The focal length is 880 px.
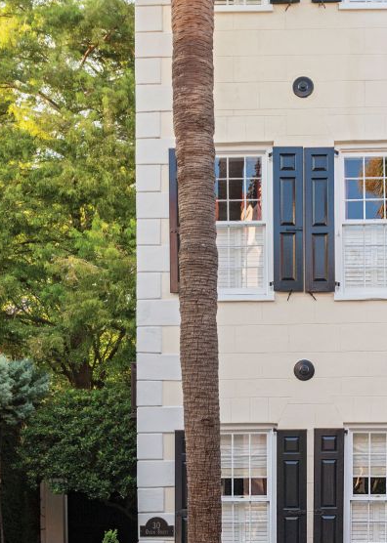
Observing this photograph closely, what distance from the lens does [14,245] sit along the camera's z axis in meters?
18.0

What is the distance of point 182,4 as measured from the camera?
815 centimetres

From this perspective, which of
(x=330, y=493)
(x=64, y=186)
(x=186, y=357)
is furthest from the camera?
(x=64, y=186)

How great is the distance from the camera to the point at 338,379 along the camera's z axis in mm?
9389

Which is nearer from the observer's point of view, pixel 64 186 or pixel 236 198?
pixel 236 198

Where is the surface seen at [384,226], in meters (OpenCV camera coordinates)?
(2.11, -0.50, 9.65)

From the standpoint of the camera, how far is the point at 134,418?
1406cm

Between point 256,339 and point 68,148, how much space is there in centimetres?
925

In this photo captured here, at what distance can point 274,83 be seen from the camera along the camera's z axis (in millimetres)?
9802

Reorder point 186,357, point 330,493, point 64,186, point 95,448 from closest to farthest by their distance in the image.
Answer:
point 186,357 < point 330,493 < point 95,448 < point 64,186

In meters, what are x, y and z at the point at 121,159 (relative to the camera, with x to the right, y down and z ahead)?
(-1.38, -2.16, 17.52)

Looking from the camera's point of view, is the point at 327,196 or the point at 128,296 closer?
the point at 327,196

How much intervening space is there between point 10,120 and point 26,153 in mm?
1913

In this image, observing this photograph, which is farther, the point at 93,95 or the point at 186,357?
the point at 93,95

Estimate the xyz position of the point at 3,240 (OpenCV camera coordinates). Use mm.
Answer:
(-3674, -579, 17610)

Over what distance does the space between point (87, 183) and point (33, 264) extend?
201 centimetres

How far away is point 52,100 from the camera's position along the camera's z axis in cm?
1883

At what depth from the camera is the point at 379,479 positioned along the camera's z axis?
30.5 feet

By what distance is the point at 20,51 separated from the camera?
18.5 meters

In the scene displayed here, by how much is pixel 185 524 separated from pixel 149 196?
3540mm

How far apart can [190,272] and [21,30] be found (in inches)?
478

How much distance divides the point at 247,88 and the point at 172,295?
2.43 metres

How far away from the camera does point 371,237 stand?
31.7ft
